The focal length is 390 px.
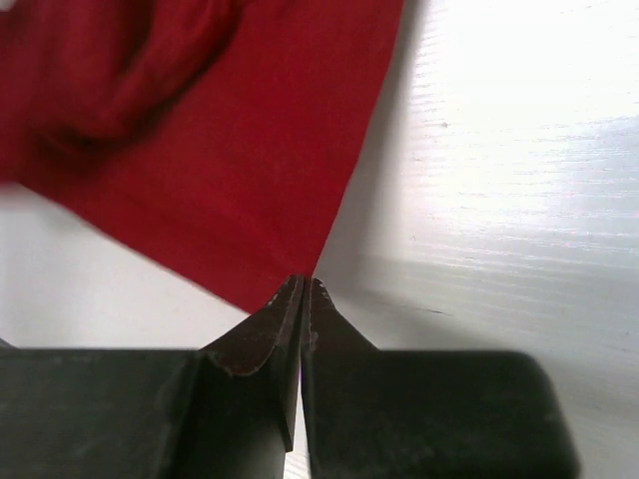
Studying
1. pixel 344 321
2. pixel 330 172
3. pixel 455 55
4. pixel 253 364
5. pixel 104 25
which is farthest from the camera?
pixel 104 25

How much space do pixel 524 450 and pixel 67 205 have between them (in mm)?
391

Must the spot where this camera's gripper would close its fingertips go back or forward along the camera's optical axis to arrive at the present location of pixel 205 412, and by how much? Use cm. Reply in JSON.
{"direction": "back", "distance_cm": 10.6}

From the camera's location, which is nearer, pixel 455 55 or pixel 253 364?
pixel 253 364

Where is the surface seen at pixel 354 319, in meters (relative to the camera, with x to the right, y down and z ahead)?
(0.018, 0.038, 0.199)

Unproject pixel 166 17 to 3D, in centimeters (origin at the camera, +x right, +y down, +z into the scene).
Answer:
(-9.1, -13.4, 22.8)

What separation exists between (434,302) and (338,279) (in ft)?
0.165

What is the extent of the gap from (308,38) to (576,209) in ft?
0.450

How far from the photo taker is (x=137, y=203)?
0.934 feet

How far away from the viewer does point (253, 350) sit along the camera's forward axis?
0.080 meters

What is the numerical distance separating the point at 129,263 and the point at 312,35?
0.754 feet

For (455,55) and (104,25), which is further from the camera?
(104,25)

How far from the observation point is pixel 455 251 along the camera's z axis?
0.166m

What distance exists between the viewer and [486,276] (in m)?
0.159

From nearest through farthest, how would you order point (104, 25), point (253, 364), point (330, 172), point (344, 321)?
point (253, 364) → point (344, 321) → point (330, 172) → point (104, 25)

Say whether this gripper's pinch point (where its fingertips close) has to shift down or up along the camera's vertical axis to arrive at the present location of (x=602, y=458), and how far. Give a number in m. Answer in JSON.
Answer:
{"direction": "down", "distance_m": 0.063}

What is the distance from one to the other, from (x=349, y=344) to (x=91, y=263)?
0.343 meters

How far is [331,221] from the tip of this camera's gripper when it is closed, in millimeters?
57

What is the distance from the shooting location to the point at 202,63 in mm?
225

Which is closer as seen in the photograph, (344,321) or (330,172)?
(344,321)

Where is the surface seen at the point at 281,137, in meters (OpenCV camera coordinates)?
(-0.020, -0.056, 0.203)

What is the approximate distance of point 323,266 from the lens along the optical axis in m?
0.205

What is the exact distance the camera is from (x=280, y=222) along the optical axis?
21.2 cm

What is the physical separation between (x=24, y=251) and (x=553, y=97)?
1.702 ft

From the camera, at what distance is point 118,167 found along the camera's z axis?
291 mm

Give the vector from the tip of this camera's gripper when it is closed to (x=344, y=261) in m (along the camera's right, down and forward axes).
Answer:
(0.019, -0.008, 0.048)

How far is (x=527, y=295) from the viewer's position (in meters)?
0.152
